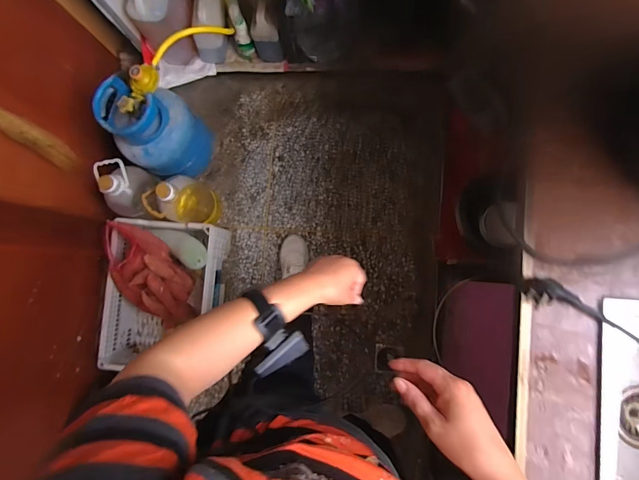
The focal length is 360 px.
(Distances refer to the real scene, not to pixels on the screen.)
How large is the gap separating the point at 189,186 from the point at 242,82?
17.31 inches

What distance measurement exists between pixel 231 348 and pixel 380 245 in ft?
3.075

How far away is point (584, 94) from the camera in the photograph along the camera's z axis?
58.8 cm

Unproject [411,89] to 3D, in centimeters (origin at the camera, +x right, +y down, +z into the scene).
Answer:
(34.4, -56.9, 139.5)

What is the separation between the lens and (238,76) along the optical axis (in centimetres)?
131.9

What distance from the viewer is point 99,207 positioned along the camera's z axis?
111.1 cm

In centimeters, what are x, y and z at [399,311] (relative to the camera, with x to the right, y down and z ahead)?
(26.8, 24.3, 125.0)

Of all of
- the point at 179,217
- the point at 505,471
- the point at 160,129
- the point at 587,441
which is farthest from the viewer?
the point at 179,217

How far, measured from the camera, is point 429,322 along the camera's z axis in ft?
3.995

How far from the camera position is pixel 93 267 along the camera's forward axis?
43.18 inches

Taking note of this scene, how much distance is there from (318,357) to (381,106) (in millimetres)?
967

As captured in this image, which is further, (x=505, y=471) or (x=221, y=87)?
(x=221, y=87)

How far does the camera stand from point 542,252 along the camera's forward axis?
0.526m

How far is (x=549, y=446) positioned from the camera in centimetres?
50.4

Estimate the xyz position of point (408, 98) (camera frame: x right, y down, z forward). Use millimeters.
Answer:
(337, -539, 1405)

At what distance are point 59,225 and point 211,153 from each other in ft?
1.815

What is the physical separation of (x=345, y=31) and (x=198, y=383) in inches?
46.81

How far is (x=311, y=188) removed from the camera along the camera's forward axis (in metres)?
1.316

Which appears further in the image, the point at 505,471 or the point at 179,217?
the point at 179,217

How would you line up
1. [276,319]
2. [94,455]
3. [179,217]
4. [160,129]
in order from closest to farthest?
[94,455]
[276,319]
[160,129]
[179,217]

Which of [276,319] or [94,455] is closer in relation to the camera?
[94,455]

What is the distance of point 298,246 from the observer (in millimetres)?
1234

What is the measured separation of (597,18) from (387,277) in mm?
859
